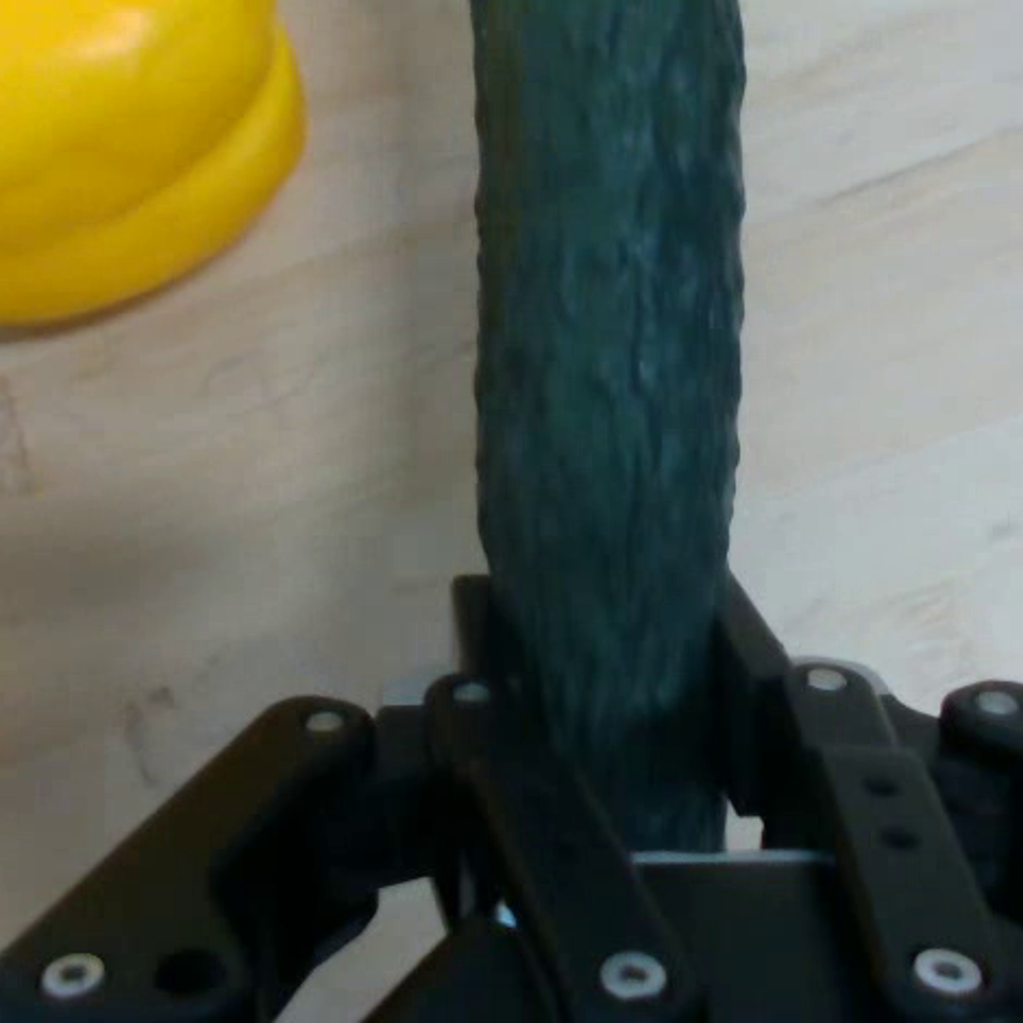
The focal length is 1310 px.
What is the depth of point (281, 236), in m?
0.268
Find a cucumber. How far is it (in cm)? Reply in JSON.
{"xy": [608, 77], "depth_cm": 16.0}
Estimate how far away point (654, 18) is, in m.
0.160
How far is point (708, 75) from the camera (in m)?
0.163
